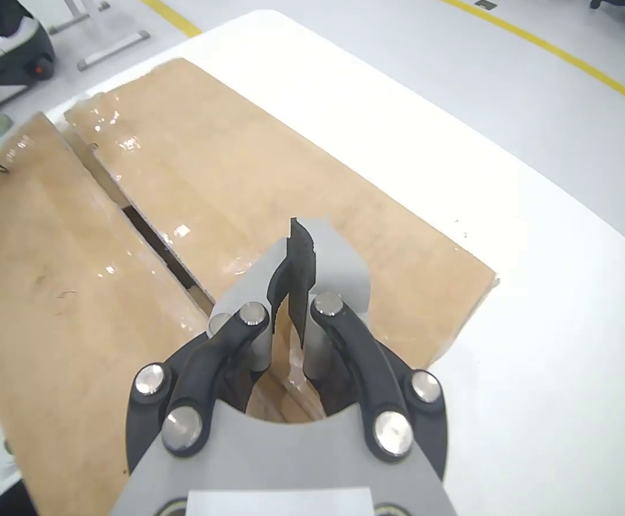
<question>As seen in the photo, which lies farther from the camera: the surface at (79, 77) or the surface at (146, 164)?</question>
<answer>The surface at (79, 77).</answer>
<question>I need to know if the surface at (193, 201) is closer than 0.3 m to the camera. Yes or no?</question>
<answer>Yes.</answer>
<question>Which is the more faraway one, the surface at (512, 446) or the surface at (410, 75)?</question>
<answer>The surface at (410, 75).</answer>
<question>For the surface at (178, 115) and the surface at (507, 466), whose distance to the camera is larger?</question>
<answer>The surface at (507, 466).</answer>
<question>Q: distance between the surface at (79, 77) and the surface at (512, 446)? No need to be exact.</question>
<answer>2.25 m.</answer>
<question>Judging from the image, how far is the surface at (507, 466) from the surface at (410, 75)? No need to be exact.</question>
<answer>1.64 m.</answer>
